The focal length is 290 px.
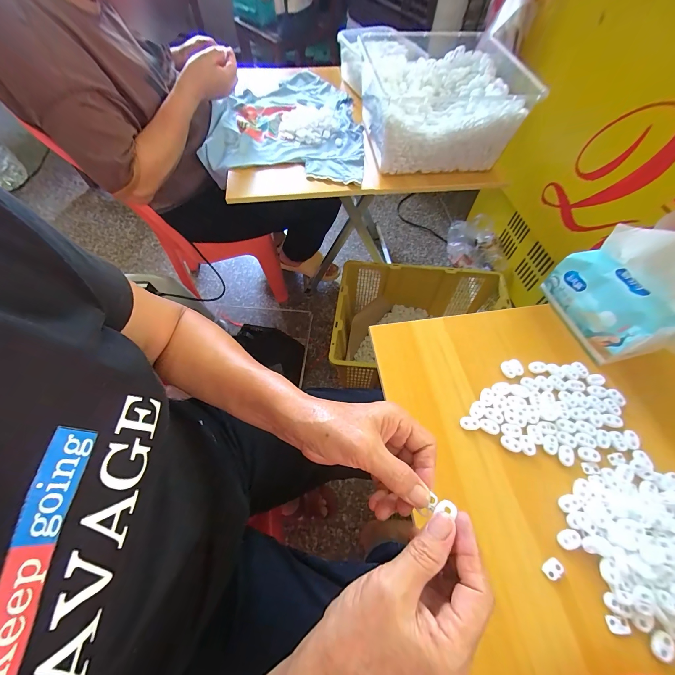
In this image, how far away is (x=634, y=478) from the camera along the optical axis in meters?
0.320

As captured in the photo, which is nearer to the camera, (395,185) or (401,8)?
(395,185)

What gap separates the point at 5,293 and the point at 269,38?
1.827 m

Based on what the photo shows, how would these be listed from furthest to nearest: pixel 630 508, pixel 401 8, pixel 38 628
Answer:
pixel 401 8, pixel 630 508, pixel 38 628

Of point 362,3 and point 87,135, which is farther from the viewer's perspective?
point 362,3

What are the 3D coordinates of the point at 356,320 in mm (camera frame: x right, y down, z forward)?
(60, -55, 901)

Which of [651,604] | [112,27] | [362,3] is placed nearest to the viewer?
[651,604]

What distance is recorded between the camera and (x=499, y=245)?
105.5cm

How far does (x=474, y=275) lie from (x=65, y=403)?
914mm

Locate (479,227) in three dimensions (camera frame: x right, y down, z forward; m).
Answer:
(0.537, -0.415, 1.089)

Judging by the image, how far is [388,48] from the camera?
0.767m

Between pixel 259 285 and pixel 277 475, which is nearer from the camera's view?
pixel 277 475

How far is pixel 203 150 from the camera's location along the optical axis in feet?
2.090

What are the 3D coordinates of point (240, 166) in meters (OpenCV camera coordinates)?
(-0.208, -0.367, 0.617)

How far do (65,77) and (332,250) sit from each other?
0.655 meters

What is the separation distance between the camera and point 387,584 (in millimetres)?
184

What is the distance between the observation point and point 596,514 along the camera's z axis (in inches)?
11.84

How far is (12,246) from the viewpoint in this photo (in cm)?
16.5

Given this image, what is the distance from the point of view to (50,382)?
0.160 m

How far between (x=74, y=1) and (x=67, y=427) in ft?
2.443

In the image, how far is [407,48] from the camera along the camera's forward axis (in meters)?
0.709

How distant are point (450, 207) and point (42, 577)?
64.80 inches

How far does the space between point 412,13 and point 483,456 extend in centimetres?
149.6
